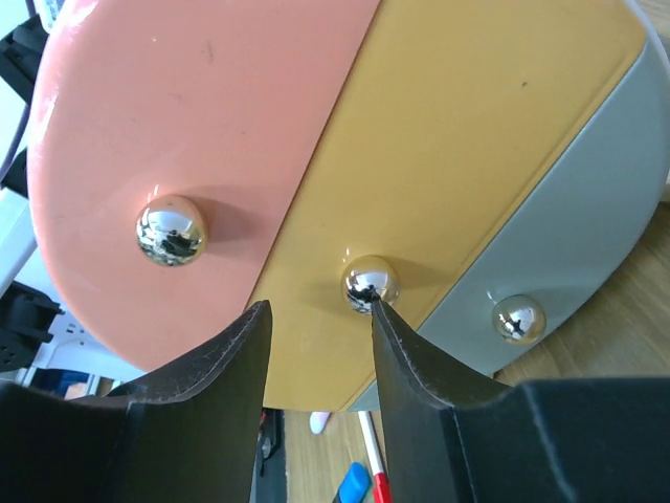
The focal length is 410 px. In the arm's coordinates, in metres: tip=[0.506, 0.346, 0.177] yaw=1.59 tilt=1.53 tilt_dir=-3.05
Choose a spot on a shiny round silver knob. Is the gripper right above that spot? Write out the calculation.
Shiny round silver knob: pixel (519, 320)
Going straight down, the gripper lands at: (599, 371)
Offset right in the picture ≈ 0.005 m, ignoring height (the point only appears left of the landing spot because of the viewpoint)
Offset up in the picture ≈ 0.014 m
Picture right, in the arm's axes = (cos(yaw), sin(yaw)) = (cos(1.59), sin(1.59)) = (-0.019, 1.000)
Picture up, in the arm's axes = (-sin(yaw), cos(yaw)) = (-1.000, -0.019)
Move = offset right × picture right + offset up × picture up = 0.005 × (-0.019, 1.000) + 0.014 × (-1.000, -0.019) = (-0.014, 0.005) m
New position = tip + move = (0.506, 0.346) + (-0.014, 0.005) = (0.492, 0.351) m
Length of the move = √((-0.014)² + 0.005²) = 0.015 m
Lined up (within 0.02 m)? 0.015 < 0.02, so yes
